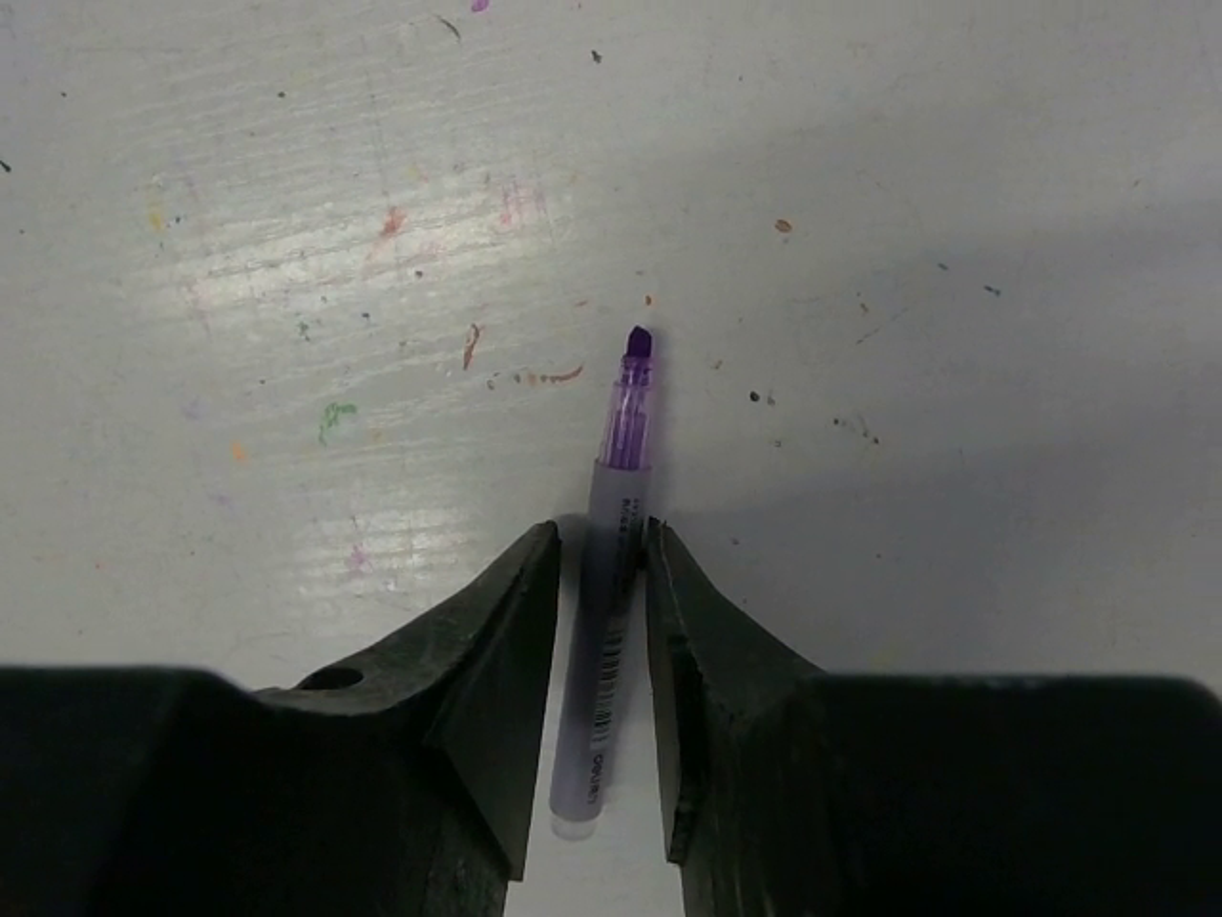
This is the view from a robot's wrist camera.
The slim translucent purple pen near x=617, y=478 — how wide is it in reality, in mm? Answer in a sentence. The width across the slim translucent purple pen near x=617, y=478 works out to 11 millimeters.
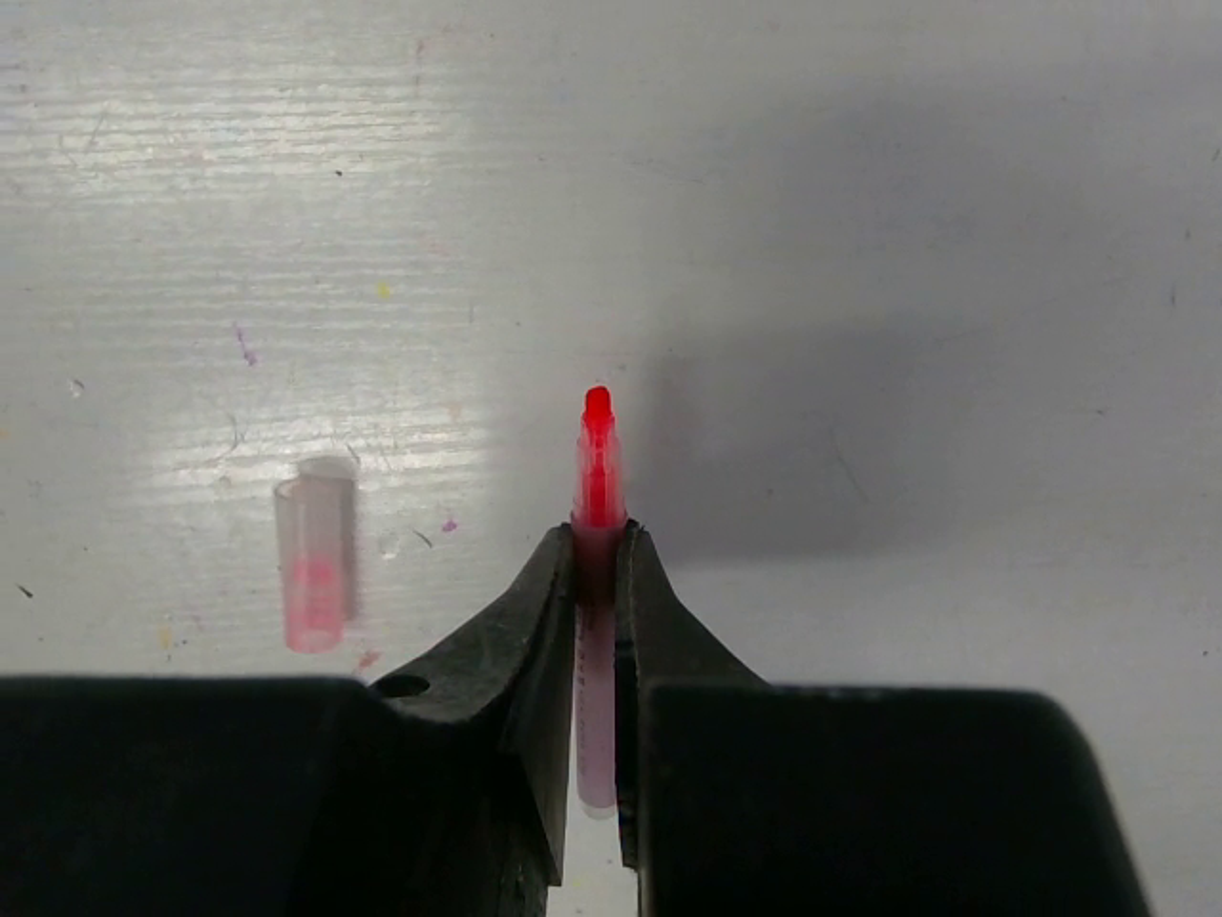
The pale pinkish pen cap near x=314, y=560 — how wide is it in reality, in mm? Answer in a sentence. The width across the pale pinkish pen cap near x=314, y=560 works out to 17 millimeters.
